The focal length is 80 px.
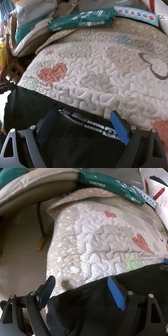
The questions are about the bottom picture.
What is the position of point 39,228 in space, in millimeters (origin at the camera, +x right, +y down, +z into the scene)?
(-342, -187, 520)

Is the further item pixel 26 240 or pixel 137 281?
pixel 26 240

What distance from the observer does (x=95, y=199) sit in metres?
0.234

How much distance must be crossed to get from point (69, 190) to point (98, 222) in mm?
176

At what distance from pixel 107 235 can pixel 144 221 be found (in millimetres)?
318

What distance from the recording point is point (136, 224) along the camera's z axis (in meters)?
0.236

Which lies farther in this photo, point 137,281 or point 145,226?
point 145,226

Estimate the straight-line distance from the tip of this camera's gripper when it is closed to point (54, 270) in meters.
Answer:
0.051

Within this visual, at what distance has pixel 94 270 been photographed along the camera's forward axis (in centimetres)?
12.1

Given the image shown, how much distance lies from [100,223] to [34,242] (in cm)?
46.6

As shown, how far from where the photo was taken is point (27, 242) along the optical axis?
45.0 cm

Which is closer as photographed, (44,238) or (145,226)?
(145,226)

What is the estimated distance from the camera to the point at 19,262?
37.7cm

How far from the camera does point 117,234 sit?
164mm

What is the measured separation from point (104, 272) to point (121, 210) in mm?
268

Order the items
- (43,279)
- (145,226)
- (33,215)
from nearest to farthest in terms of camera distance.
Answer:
(145,226) < (43,279) < (33,215)

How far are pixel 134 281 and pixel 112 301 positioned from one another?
5.7cm

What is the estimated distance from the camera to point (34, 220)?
551mm

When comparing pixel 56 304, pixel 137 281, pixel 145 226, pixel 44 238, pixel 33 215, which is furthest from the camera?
pixel 33 215

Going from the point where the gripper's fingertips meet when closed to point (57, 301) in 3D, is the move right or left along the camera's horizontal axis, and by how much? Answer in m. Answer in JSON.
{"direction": "left", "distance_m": 0.031}

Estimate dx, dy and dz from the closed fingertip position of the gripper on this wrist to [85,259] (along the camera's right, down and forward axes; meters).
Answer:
(0.007, -0.028, 0.000)

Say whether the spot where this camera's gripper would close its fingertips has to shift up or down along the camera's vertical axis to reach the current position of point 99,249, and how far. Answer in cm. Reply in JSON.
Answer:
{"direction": "up", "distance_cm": 4.5}

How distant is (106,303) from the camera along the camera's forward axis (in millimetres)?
90

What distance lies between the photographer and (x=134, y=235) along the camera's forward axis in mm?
187

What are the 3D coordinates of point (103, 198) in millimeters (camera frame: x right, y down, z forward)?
(73, -199, 242)

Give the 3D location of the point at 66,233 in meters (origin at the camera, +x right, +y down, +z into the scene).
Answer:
(-0.037, -0.039, 0.159)
